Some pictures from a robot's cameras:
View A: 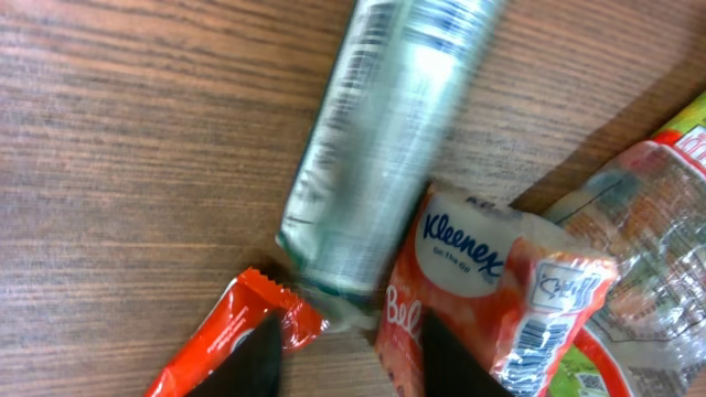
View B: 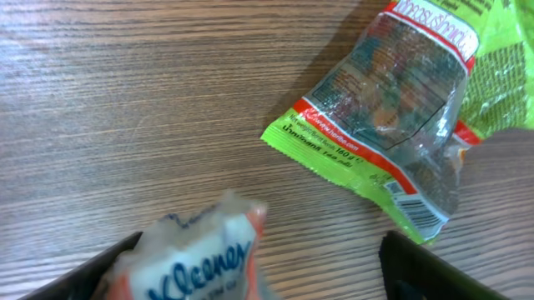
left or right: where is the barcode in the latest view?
right
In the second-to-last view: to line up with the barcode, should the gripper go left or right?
right
